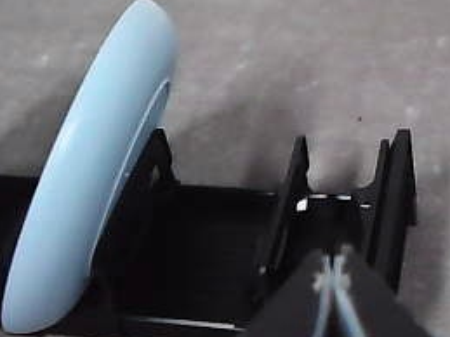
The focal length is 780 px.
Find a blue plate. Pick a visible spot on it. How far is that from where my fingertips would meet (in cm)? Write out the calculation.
Where the fingertips would meet: pixel (332, 272), depth ≈ 13.4 cm
Blue plate: pixel (120, 98), depth ≈ 37.0 cm
Forward = object depth − fingertip depth = 37.0 − 13.4 = 23.6 cm
Right of the fingertips ≈ -10.0 cm
Down from the fingertips ≈ -3.7 cm
Total distance = √(forward² + right² + down²) = √(23.6² + (-10.0)² + (-3.7)²) = 25.9 cm
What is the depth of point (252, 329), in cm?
10.0
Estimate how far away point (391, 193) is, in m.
0.436
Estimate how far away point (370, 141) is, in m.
0.574
